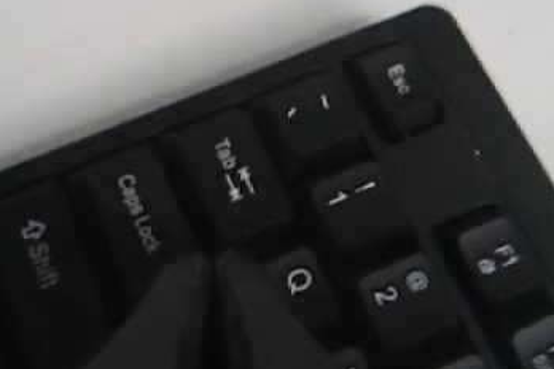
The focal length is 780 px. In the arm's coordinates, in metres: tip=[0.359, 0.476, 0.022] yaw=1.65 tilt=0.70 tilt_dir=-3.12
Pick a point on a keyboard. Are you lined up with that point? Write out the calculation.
Keyboard: pixel (366, 163)
Where the gripper would land if lowered vertically: (196, 362)
Gap right in the picture ≈ 0.031 m
Gap up in the picture ≈ 0.036 m
Picture right, in the arm's axes = (cos(yaw), sin(yaw)) = (cos(1.65), sin(1.65)) = (-0.079, 0.997)
Picture up, in the arm's axes = (-sin(yaw), cos(yaw)) = (-0.997, -0.079)
Move = gap right * picture right + gap up * picture up = 0.031 * (-0.079, 0.997) + 0.036 * (-0.997, -0.079) = (-0.038, 0.028) m
Goal = tip + move = (0.359, 0.476) + (-0.038, 0.028) = (0.321, 0.504) m
Length of the move = sqrt((-0.038)^2 + 0.028^2) = 0.047 m
Lined up (within 0.02 m)? 0.047 >= 0.02, so no
